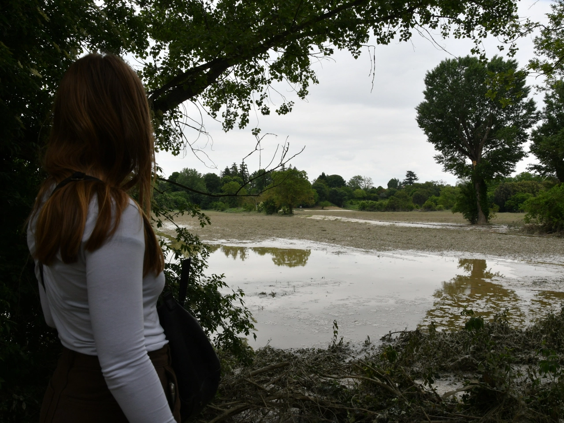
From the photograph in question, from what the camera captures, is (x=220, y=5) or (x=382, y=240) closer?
(x=220, y=5)

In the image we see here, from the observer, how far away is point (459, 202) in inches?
1245

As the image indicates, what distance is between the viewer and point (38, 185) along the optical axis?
2.50 meters

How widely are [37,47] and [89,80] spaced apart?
2154mm

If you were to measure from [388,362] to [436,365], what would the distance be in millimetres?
508

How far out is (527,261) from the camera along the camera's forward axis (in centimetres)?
1329

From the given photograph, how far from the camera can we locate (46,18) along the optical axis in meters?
2.63

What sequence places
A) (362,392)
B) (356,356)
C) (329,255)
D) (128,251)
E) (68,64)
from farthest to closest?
(329,255)
(356,356)
(362,392)
(68,64)
(128,251)

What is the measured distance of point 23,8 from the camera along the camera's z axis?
2480 millimetres

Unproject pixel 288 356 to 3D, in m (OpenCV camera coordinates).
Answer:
(0.08, 1.69, 4.68)

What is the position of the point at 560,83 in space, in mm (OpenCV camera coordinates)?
(5897, -2703, 8500)

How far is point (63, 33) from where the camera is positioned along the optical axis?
2.90 meters

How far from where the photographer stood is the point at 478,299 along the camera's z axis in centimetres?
835

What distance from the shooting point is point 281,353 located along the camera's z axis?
486cm

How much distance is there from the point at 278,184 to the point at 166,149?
1529 millimetres

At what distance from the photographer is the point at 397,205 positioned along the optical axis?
68.8m

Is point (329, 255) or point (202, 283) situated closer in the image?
point (202, 283)

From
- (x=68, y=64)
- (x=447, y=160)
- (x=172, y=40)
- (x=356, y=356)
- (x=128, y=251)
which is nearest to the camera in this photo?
(x=128, y=251)

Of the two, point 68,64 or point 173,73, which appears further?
point 173,73

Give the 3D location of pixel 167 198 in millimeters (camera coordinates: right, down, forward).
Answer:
(-1094, -129, 3836)

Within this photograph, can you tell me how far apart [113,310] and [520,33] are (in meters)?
7.16

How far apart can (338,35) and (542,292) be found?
8120 mm

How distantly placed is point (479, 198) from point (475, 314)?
25833 millimetres
